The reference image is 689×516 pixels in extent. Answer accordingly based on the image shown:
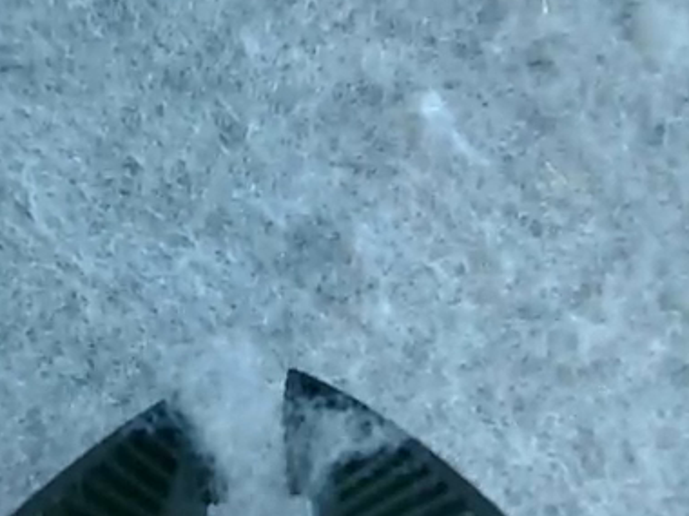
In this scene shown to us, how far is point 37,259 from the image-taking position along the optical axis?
129 mm

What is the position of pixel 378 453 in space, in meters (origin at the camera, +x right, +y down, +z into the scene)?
(0.005, 0.026, 0.111)

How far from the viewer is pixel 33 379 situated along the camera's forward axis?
132 mm

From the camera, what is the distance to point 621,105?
0.133 m

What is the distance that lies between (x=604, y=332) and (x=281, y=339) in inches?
2.07

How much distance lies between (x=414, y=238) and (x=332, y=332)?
20mm

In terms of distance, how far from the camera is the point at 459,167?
0.132 m

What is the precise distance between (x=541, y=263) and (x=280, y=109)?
0.049 m

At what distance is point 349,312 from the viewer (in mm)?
134

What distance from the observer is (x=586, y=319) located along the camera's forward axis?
5.40 inches

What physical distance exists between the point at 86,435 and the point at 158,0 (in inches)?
2.81

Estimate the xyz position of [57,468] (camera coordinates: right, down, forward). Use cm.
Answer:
(-4.8, 3.5, 13.4)

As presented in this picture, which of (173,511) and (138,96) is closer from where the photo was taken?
(173,511)

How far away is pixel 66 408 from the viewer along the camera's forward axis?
5.22 inches

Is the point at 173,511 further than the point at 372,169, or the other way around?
the point at 372,169

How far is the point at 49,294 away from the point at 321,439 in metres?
0.052

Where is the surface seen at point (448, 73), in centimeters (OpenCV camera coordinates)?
(1.6, -2.9, 13.0)

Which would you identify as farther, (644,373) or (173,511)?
(644,373)

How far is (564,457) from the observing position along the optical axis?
14.0 cm

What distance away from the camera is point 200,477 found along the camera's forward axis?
0.121m

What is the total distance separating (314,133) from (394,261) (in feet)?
0.080
